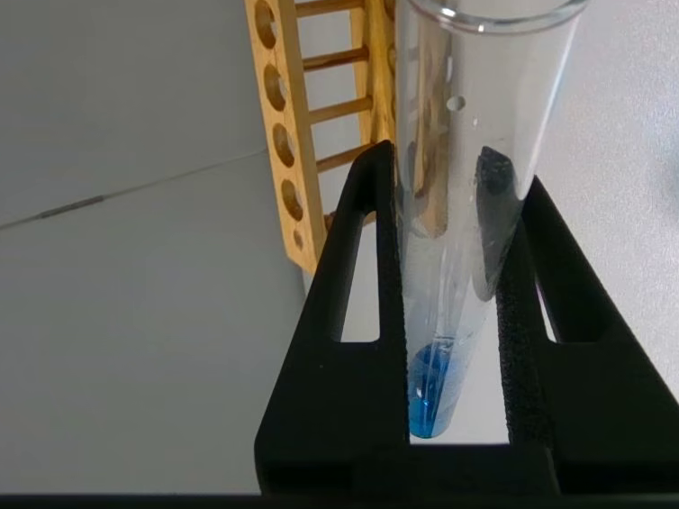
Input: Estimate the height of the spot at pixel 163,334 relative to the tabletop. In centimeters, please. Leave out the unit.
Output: 13.8
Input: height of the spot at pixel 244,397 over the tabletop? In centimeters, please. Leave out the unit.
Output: 7.9
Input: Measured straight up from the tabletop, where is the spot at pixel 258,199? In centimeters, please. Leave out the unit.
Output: 2.9
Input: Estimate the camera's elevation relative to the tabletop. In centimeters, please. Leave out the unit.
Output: 19.9
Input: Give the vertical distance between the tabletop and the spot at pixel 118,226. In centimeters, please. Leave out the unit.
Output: 14.9
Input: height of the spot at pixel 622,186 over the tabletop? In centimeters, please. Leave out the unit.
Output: 0.0
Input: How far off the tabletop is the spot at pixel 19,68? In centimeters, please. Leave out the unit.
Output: 18.3
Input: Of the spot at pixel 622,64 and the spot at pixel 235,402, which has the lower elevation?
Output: spot at pixel 622,64
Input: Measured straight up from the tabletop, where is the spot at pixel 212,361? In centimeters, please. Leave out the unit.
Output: 10.1
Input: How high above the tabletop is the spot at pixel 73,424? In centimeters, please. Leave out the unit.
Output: 22.7
